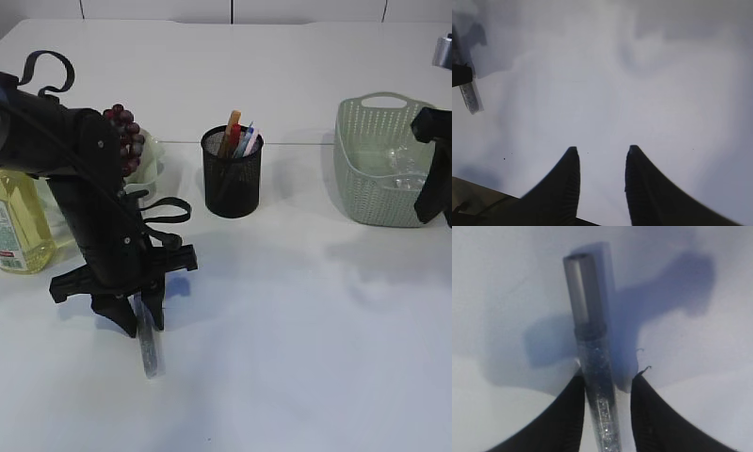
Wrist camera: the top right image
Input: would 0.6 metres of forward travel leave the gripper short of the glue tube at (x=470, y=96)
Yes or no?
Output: No.
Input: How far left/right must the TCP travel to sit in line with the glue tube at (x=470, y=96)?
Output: Left 0.192 metres.
